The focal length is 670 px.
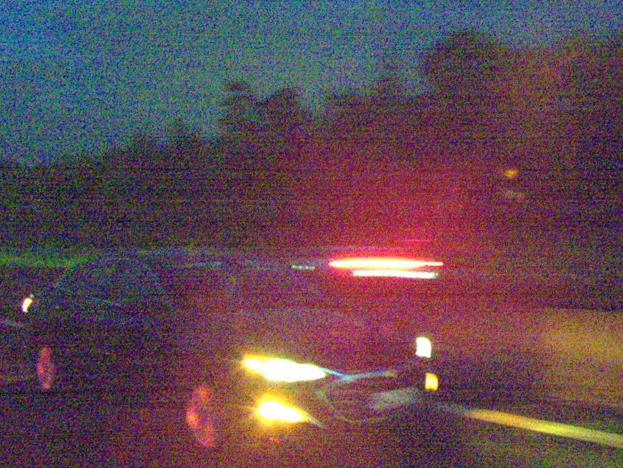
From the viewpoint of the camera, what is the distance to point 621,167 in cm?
2837

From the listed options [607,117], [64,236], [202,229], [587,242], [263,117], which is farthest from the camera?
[64,236]

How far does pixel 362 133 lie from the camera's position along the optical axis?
44.0 metres

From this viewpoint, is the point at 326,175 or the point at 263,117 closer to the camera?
the point at 326,175

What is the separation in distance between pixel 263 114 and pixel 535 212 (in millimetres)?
35668

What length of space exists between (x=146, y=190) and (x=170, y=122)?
33.4 ft

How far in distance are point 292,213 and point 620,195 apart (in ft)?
72.0

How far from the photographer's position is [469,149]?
32.7 metres

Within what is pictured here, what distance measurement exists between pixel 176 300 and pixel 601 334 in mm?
4603

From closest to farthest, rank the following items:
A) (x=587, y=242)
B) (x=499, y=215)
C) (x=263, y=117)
(x=587, y=242)
(x=499, y=215)
(x=263, y=117)

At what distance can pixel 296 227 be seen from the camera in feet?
146

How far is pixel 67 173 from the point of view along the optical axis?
74511 mm

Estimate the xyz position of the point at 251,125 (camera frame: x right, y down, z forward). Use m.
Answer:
(-5.30, -9.54, 62.07)

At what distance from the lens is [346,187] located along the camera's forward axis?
43.0 metres

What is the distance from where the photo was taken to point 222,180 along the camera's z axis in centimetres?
5394

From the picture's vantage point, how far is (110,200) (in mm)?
64822

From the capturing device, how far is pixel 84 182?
235 feet

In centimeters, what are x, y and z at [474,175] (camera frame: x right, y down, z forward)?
(862, -302, 3459)

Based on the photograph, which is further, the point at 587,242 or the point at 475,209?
the point at 475,209

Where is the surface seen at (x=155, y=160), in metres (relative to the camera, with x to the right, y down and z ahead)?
(-14.48, -6.78, 66.00)

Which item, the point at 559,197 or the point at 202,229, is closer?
the point at 559,197

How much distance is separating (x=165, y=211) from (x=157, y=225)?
4.78ft

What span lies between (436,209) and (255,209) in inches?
643
